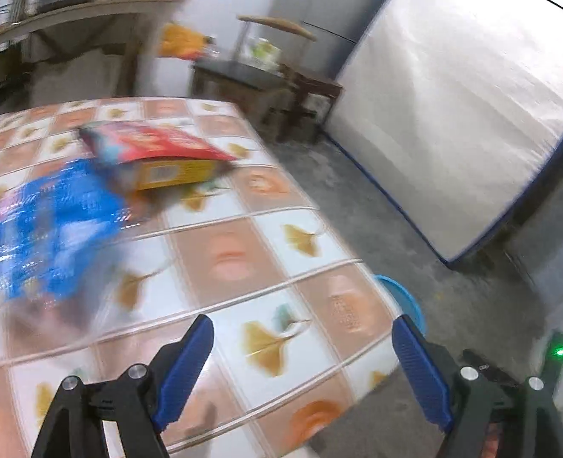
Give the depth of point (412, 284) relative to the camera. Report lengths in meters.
1.106 meters.

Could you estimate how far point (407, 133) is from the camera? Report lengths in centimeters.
141.5 centimeters.

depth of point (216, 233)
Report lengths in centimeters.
29.2 centimeters.

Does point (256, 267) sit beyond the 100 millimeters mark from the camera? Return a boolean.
True

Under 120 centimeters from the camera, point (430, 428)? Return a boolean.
True

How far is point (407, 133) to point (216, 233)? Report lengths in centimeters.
152.8 centimeters.

